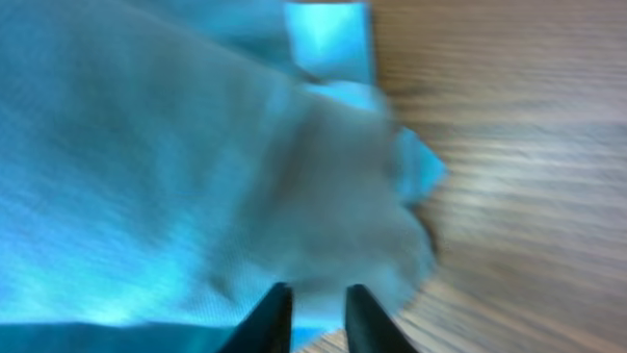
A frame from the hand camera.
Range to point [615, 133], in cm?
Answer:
17.6 centimeters
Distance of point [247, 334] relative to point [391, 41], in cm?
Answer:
23.4 centimeters
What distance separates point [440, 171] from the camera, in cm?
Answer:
21.9 centimeters
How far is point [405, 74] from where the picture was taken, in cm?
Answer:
23.8 centimeters
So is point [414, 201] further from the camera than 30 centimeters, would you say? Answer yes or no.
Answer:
no
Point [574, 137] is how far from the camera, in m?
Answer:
0.185 meters
